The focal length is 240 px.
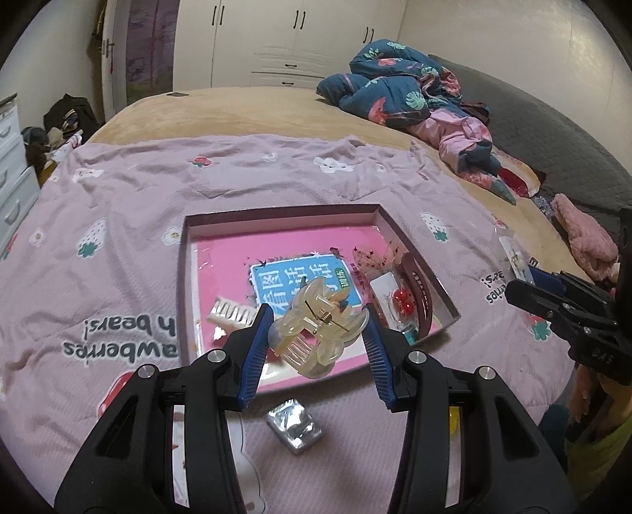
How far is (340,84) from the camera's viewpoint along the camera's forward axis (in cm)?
107.5

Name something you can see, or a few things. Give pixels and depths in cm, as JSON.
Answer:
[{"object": "silvery packet", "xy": [294, 425], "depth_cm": 16.3}, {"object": "pink-lined tray", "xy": [277, 212], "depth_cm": 33.5}, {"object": "purple blanket", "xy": [119, 222], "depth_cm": 27.4}]

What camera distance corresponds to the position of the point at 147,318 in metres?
0.201

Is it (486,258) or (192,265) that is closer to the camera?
(192,265)

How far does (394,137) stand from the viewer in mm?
896

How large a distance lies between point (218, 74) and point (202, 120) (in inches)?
69.76

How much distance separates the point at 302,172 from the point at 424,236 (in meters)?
0.255

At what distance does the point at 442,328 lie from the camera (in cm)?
24.0

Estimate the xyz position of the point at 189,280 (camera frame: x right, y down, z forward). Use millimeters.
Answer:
(-147, 34, 256)

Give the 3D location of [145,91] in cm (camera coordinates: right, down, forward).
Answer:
(-222.1, -209.9, 205.3)

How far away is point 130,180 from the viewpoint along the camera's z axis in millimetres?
353

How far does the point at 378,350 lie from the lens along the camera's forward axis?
8.6 cm

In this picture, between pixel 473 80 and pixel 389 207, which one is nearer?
pixel 389 207

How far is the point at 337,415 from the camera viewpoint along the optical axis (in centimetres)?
19.0

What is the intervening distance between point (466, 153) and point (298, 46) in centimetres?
216.3

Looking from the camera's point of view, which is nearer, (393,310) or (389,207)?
(393,310)

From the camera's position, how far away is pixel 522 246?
0.439 meters

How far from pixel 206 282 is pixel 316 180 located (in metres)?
0.284
